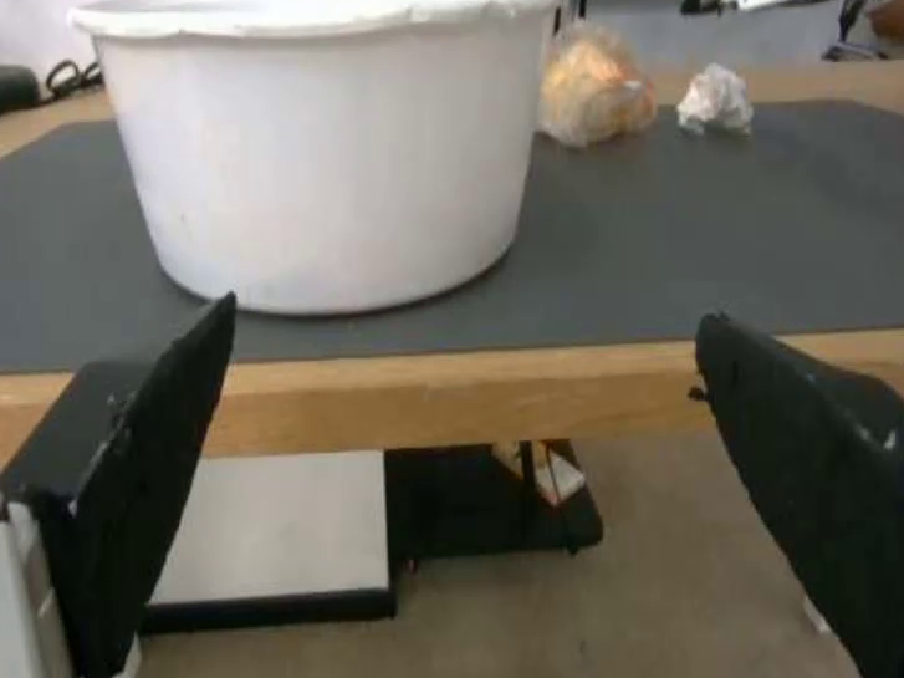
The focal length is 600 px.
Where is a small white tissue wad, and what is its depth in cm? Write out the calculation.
Pixel: (714, 102)
Edges: (683, 98), (747, 98)
Span in pixels = 747 - 683 = 64 px
Physical span ≈ 4.9 cm
Distance from the camera = focal length * physical span / span in pixels = 600 * 4.9 / 64 = 45.9 cm
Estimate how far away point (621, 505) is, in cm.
137.6
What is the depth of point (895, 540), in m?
0.077
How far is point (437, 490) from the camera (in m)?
1.330
